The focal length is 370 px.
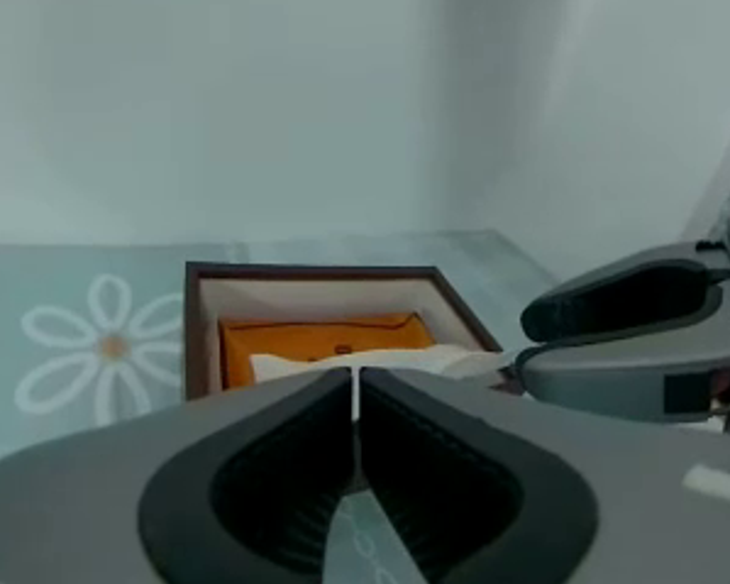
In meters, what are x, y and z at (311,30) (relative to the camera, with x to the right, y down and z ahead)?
(-0.052, -0.241, 0.284)

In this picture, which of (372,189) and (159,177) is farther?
(372,189)

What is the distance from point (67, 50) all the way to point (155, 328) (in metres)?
0.238

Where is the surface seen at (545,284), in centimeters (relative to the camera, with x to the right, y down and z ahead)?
(29.0, -0.3, 56.6)

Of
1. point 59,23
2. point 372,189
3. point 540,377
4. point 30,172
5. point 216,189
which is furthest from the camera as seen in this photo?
point 372,189

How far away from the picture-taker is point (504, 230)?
0.657 meters

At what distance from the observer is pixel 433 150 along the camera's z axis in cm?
46.3

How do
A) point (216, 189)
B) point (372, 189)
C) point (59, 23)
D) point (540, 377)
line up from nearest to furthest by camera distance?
1. point (540, 377)
2. point (59, 23)
3. point (216, 189)
4. point (372, 189)

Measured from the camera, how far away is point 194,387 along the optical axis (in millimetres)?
166

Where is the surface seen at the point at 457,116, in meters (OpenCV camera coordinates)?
(0.126, -0.231, 0.443)

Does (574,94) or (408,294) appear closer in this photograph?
(408,294)

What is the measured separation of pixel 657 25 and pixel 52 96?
73.4 centimetres

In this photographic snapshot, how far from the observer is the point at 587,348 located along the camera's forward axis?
133mm

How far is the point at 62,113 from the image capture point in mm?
231

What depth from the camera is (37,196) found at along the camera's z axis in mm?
264

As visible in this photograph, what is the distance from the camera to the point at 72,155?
0.258 metres

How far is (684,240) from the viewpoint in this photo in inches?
16.60

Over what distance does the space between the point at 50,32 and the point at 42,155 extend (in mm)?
106

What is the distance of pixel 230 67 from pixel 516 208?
0.532m

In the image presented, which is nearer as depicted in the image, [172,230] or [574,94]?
[172,230]

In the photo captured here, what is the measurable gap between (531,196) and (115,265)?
617 millimetres

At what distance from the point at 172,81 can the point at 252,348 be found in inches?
9.34

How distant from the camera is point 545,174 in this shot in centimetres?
56.6
